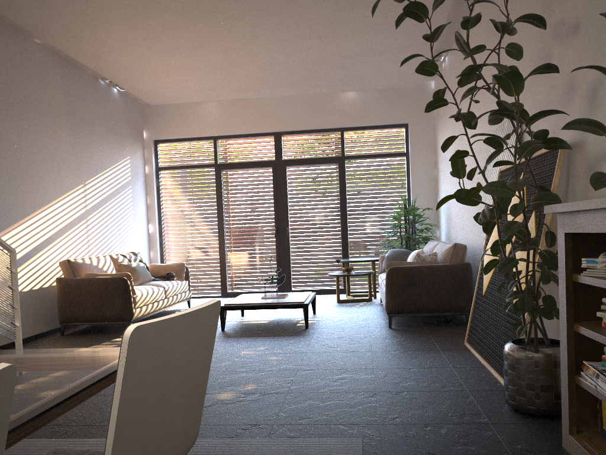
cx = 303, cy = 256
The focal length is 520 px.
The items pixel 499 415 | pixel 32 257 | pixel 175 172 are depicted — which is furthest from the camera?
pixel 175 172

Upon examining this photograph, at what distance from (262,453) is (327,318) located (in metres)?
4.12

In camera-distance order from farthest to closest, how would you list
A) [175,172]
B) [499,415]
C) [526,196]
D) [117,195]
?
1. [175,172]
2. [117,195]
3. [526,196]
4. [499,415]

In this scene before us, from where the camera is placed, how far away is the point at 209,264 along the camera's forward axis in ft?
31.5

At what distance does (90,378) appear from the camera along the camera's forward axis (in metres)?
1.44

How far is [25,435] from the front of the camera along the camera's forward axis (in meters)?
1.18

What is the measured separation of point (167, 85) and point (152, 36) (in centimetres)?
193

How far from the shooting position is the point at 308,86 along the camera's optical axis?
327 inches

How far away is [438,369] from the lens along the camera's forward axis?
13.2ft

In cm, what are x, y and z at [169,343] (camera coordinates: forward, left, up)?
(117, 30, -19)

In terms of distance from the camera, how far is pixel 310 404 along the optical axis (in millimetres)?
3342

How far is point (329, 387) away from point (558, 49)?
9.02 feet

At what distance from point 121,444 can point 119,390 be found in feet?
0.41

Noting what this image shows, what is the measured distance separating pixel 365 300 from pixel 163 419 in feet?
23.1

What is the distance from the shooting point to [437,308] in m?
5.72

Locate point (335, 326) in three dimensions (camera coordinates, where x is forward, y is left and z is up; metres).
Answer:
(6.07, -0.37, -0.81)

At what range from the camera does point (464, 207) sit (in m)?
6.75

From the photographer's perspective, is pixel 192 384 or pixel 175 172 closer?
pixel 192 384

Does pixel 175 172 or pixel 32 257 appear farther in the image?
pixel 175 172

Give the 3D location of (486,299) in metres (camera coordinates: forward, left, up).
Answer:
(4.42, -1.55, -0.36)

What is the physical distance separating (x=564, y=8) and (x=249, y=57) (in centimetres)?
435

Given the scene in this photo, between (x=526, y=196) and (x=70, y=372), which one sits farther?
(x=526, y=196)

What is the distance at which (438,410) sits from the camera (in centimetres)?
313
